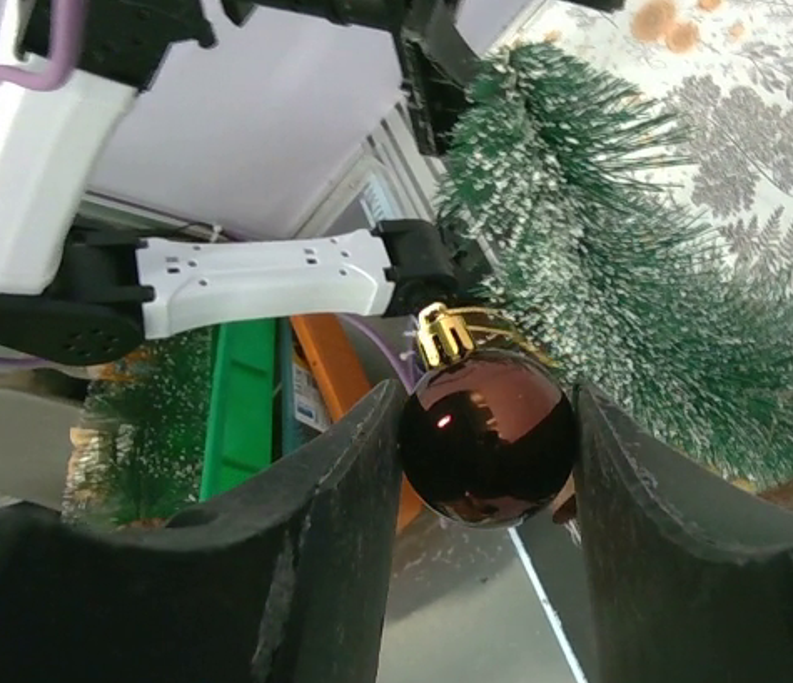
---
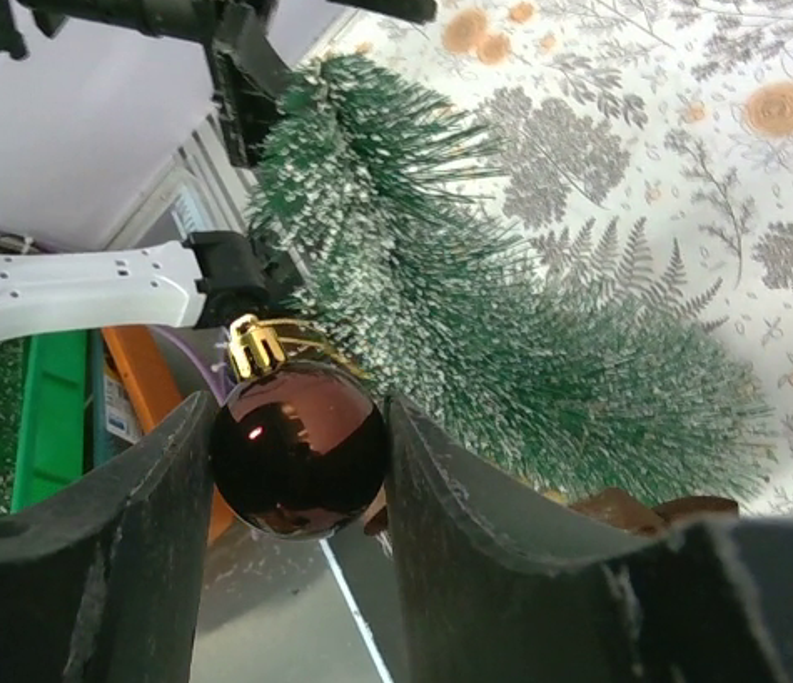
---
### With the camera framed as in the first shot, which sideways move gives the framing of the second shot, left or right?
Right.

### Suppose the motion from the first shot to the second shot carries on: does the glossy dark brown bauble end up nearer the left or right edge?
Left.

